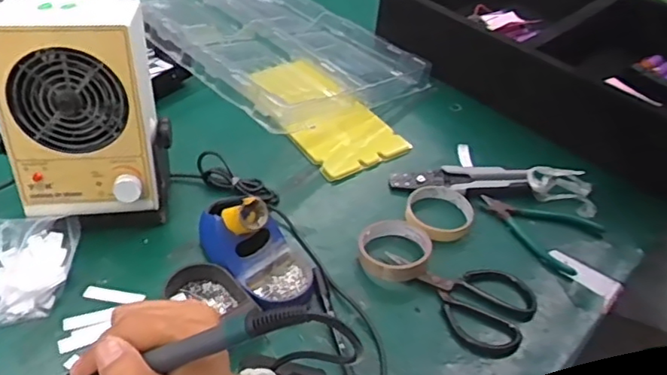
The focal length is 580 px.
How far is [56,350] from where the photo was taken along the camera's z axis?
0.564 metres

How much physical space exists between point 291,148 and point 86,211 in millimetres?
281

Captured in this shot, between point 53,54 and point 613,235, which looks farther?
point 613,235

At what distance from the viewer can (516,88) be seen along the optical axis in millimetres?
865

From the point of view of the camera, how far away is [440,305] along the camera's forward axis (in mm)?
637

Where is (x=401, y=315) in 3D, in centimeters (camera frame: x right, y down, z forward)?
(7.3, 13.8, 62.6)

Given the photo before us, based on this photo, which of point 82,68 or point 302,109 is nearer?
point 82,68

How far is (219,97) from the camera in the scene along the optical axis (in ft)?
2.550

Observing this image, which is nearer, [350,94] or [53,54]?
[53,54]

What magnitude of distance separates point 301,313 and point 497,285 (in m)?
0.408

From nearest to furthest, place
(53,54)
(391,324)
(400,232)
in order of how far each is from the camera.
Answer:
(53,54), (391,324), (400,232)

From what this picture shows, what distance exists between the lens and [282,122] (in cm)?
77.1

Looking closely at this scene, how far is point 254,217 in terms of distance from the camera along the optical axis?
623mm

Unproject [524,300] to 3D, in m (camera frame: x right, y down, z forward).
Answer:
(0.213, 0.126, 0.651)

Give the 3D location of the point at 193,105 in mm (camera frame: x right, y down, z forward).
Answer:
(-193, -112, 800)

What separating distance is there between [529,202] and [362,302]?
284 mm

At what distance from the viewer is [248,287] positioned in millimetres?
619

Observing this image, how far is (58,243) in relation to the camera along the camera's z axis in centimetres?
64.8

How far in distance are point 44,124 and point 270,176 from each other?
277 millimetres

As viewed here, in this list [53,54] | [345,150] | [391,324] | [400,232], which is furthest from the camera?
[345,150]

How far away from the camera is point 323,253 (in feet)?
2.248

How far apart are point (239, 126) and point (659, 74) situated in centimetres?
74.7

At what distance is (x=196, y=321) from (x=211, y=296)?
0.901 ft
